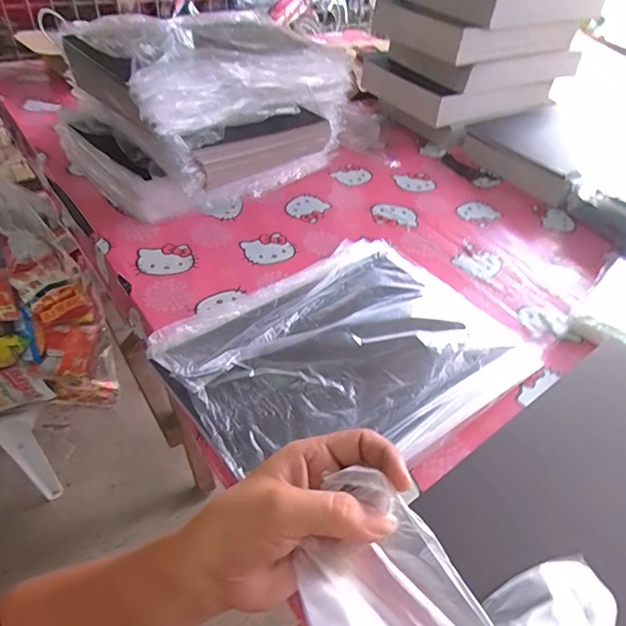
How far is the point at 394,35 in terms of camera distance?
1.068 meters

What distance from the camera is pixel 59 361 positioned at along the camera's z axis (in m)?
1.081

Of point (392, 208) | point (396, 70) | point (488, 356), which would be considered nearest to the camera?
point (488, 356)

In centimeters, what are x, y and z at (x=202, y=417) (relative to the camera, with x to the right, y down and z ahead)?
(-11.5, 10.9, 49.5)

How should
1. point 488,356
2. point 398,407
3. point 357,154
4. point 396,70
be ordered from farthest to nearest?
point 396,70
point 357,154
point 488,356
point 398,407

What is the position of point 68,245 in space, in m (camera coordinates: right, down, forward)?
(-0.623, -0.171, 1.229)

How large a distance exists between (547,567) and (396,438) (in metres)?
0.169

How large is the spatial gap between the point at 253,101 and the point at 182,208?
20.3 cm

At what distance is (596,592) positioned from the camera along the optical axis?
1.157 ft

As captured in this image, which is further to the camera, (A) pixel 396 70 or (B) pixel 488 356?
(A) pixel 396 70

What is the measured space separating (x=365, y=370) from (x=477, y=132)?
70.3 centimetres

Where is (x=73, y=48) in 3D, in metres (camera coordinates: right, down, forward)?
(-0.398, -0.439, 0.811)

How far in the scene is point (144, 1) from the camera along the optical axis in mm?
1527

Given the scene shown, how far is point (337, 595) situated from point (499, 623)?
0.174 m

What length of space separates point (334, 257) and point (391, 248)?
103mm

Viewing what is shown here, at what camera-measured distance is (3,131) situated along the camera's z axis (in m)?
1.373

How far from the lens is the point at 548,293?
724 mm

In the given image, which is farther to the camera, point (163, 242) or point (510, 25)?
point (510, 25)

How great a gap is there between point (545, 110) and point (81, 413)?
153.6 cm

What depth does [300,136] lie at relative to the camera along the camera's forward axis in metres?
0.796

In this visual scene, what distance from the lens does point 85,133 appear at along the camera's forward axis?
826 millimetres

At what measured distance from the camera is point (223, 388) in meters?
0.519

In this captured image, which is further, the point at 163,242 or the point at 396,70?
the point at 396,70
